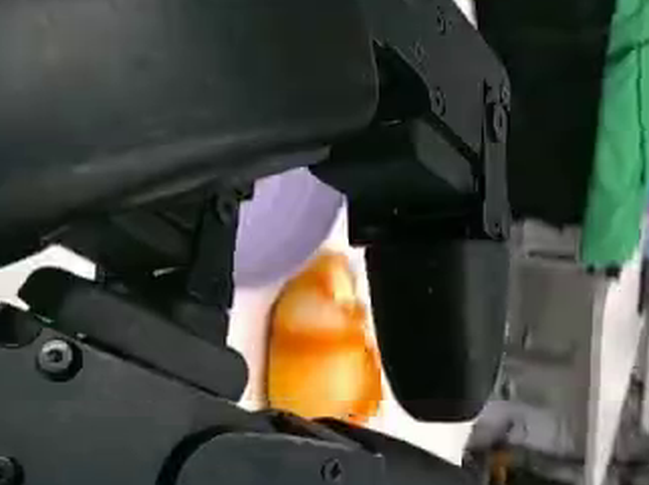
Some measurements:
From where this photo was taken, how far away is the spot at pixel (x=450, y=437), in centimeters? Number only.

69.7

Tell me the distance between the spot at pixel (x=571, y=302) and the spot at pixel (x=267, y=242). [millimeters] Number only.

1013

